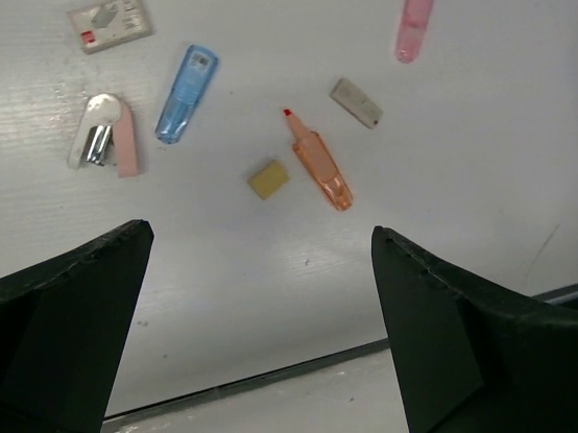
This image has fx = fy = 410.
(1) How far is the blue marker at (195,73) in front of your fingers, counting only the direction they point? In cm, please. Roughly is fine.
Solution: 20
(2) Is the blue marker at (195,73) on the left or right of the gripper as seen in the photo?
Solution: left
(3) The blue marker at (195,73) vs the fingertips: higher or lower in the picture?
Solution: higher
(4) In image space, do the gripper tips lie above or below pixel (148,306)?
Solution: above
